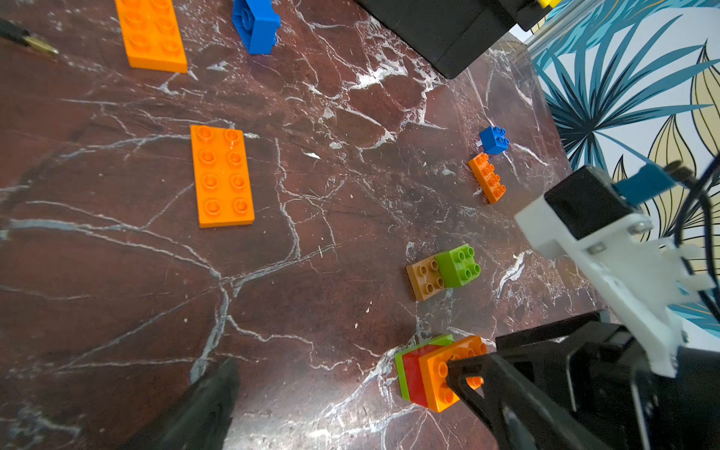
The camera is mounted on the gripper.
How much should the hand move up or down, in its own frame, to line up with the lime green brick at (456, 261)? Down: 4.7 cm.
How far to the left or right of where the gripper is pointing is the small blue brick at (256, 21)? Left: 7.8 cm.
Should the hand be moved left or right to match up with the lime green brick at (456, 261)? Right.
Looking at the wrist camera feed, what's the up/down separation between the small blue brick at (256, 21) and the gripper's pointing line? Up: 13.1 cm.
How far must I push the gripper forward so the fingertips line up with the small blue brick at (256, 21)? 17.3 cm.
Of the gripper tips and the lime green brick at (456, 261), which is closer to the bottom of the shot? The gripper tips.
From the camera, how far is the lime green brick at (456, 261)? 23.5 cm.
